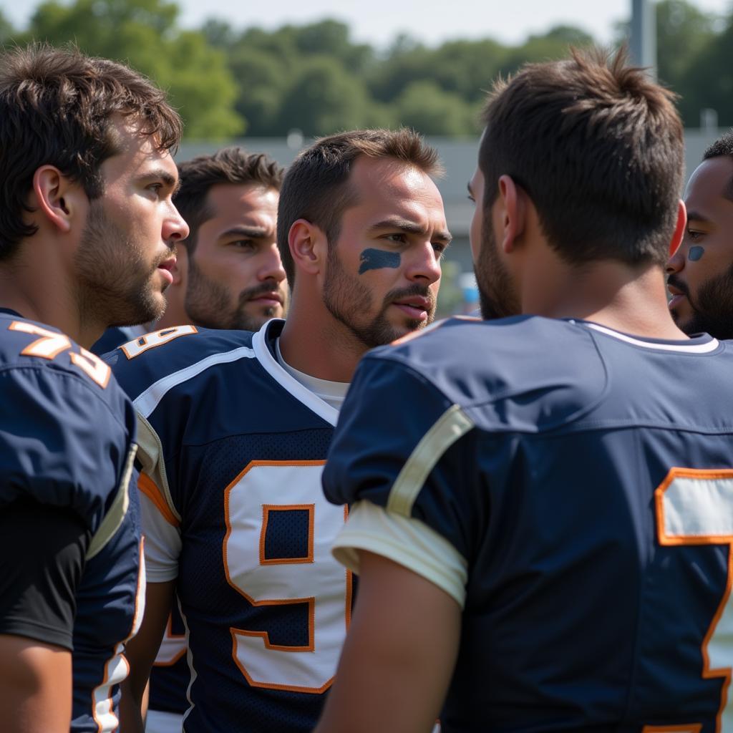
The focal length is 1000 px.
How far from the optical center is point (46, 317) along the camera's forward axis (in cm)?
222

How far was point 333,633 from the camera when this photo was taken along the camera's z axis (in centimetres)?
246

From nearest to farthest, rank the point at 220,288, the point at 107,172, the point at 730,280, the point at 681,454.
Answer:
the point at 681,454 < the point at 107,172 < the point at 730,280 < the point at 220,288

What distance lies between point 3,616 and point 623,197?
125 centimetres

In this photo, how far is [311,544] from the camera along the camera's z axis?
2.49 m

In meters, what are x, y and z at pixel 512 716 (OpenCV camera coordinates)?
(0.23, 0.55, 1.56)

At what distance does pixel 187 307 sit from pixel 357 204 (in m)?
1.70

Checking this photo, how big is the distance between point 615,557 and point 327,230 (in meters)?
1.79

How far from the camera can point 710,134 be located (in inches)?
1086

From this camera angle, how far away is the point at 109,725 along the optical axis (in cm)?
197

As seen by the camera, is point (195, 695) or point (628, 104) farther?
point (195, 695)

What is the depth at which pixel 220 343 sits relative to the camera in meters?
2.86

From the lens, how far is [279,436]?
2.61 m

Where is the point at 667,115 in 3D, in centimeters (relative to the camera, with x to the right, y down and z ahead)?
(53, -44, 176)

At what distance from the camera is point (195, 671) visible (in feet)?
8.68

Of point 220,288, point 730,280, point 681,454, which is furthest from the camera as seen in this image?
point 220,288

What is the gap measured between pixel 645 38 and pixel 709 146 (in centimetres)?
403

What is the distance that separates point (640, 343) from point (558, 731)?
0.63 meters

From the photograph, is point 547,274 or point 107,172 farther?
point 107,172

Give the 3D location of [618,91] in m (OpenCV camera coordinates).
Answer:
(0.44, -0.48, 1.75)

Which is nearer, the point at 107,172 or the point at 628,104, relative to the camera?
the point at 628,104

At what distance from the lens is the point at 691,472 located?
5.29ft

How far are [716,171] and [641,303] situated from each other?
156cm
